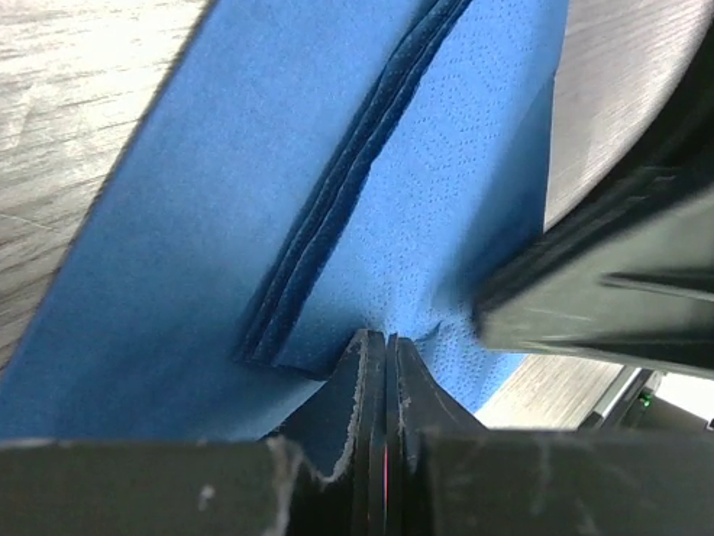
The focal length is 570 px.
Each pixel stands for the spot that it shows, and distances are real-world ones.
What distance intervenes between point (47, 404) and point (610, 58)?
0.690 feet

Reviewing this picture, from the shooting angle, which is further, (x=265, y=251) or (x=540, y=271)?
(x=540, y=271)

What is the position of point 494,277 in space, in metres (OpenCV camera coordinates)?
(0.040, 0.003, 0.163)

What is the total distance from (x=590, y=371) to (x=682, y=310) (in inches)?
8.88

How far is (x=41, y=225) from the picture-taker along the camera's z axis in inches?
3.28

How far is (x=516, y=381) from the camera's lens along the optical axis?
261 mm

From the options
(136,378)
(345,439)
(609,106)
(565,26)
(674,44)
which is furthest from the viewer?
(674,44)

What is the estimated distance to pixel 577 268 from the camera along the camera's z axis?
14.5 cm

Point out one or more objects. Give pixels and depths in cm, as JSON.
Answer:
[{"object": "napkin", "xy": [220, 215], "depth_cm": 10.4}]

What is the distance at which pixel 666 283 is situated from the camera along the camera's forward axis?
0.483 feet

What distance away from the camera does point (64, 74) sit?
0.078 metres

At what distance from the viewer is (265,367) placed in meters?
0.126

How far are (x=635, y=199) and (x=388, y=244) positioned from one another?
0.068m

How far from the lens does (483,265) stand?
6.90 inches

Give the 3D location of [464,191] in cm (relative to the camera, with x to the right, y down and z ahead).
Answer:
(2.9, -2.1, 15.5)

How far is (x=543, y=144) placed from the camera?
0.572 feet

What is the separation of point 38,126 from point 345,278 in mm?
71

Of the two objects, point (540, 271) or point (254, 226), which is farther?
point (540, 271)
